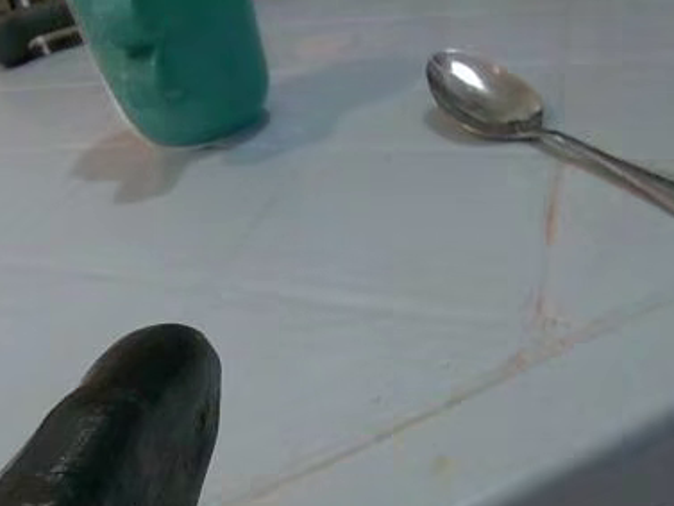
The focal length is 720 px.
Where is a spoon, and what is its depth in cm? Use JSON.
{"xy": [606, 168], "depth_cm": 26.5}
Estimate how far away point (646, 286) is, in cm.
20.6
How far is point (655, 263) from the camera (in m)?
0.214
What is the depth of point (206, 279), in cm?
25.2
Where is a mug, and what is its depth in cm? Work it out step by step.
Pixel: (172, 20)
Edge pixels: (89, 51), (254, 12)
Size in the image = √((254 − 89)² + (51 − 12)²) = 170 px
Actual size ≈ 7.7 cm
Distance = focal length × actual size / size in the image = 720 × 7.7 / 170 = 32.6 cm
